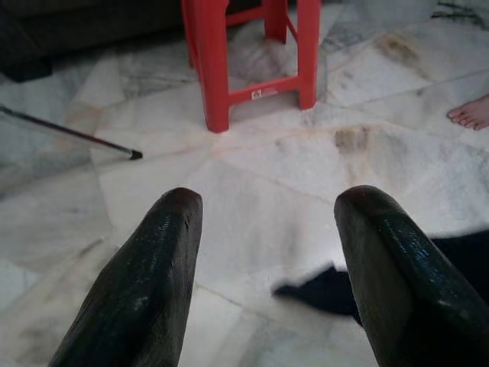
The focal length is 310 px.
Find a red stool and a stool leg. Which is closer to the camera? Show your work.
Red stool: pixel (206, 19), depth ≈ 63.5 cm
Stool leg: pixel (308, 47), depth ≈ 76.9 cm
Depths: 63.5 < 76.9
Closer to the camera: red stool
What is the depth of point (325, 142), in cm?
89.6
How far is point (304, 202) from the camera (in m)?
0.82
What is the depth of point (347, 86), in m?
0.98
